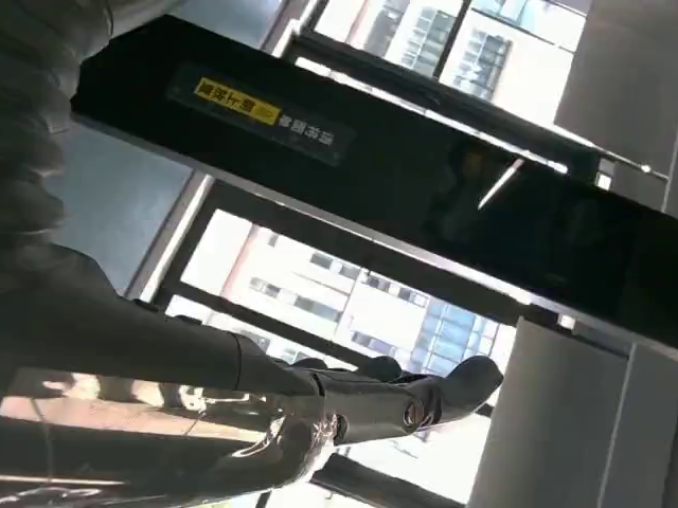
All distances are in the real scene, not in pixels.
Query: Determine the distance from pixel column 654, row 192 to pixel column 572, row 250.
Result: 2.97 m
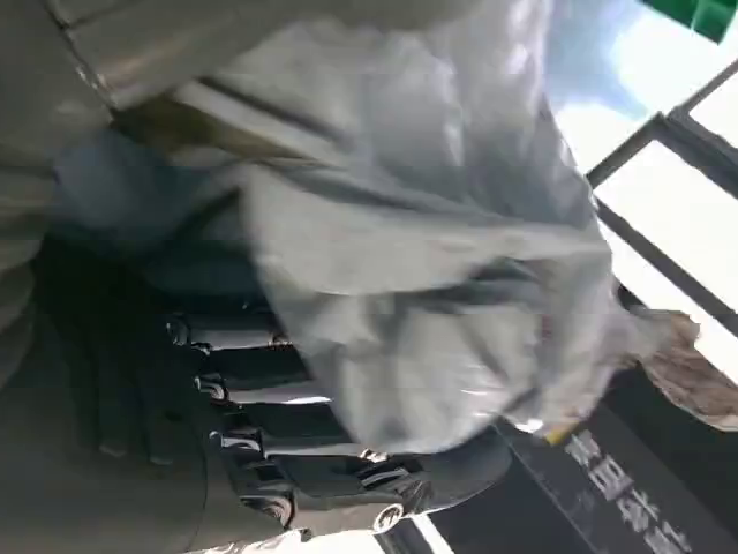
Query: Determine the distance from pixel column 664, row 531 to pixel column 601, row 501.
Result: 0.03 m
